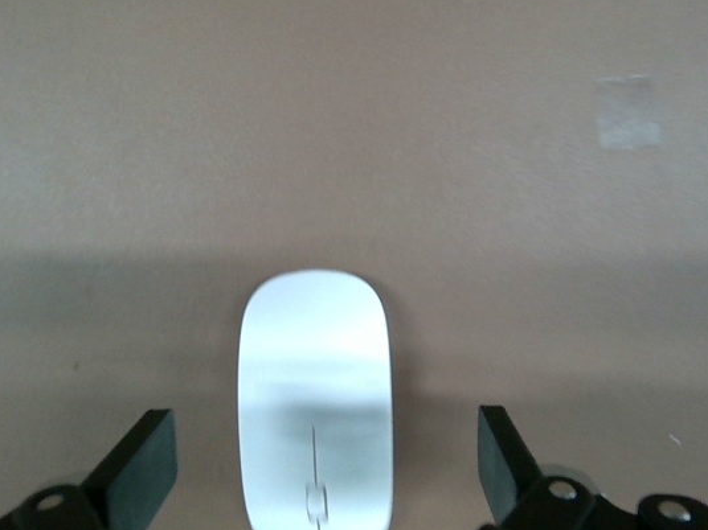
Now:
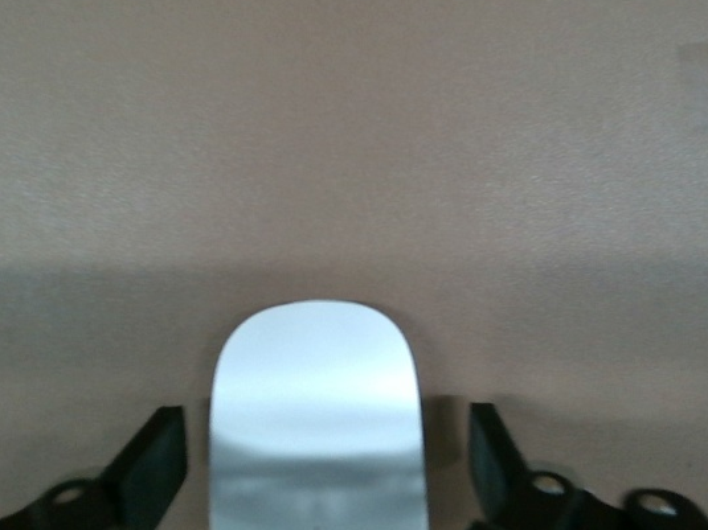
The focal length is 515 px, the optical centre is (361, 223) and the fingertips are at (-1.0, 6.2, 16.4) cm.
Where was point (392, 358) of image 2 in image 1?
[372, 318]
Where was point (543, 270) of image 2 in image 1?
[488, 253]
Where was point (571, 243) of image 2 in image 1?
[509, 233]
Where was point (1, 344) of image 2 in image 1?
[82, 300]
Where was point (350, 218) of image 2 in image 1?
[341, 209]
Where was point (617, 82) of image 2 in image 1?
[547, 109]
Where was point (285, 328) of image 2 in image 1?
[292, 293]
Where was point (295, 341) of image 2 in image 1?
[300, 301]
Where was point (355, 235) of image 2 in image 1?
[345, 222]
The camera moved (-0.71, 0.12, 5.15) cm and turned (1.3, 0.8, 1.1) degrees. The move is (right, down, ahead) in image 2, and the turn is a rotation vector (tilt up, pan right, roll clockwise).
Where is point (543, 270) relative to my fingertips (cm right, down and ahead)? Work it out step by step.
In image 1: (488, 253)
Lens distortion: small
Without the rotation = (488, 253) rotated by (-1.3, -0.8, -1.1) degrees = (481, 262)
Shift in x = 481 - 543 = -62 px
Pixels from centre = 481 - 361 = 120 px
Depth = (focal length * move right - pixels from centre * move ahead) / shift = (515 * (-0.71) - 120 * 5.15) / (-62) = (-365.65 - 618) / (-62) = -983.65 / (-62) = 15.9 cm
Right of the camera = (x - centre x) * depth / focal length = (543 - 361) * 15.9 / 515 = 5.6 cm
Down from the camera = (y - centre y) * depth / focal length = (270 - 223) * 15.9 / 515 = 1.5 cm
From the fingertips = (right, down, depth) - fingertips = (5.6, 1.5, 15.9) - (-1.0, 6.2, 16.4) = (6.6, -4.7, -0.5) cm
Between the fingers? no
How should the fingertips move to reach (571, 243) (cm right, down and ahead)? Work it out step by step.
In image 1: (509, 233)
Lens distortion: small
Without the rotation = (509, 233) rotated by (-1.3, -0.8, -1.1) degrees = (502, 242)
Shift in x = 502 - 571 = -69 px
Pixels from centre = 502 - 361 = 141 px
Depth = (focal length * move right - pixels from centre * move ahead) / shift = (515 * (-0.71) - 141 * 5.15) / (-69) = (-365.65 - 726.15) / (-69) = -1091.8 / (-69) = 15.8 cm
Right of the camera = (x - centre x) * depth / focal length = (571 - 361) * 15.8 / 515 = 6.4 cm
Down from the camera = (y - centre y) * depth / focal length = (243 - 223) * 15.8 / 515 = 0.6 cm
From the fingertips = (right, down, depth) - fingertips = (6.4, 0.6, 15.8) - (-1.0, 6.2, 16.4) = (7.4, -5.6, -0.6) cm
Between the fingers? no
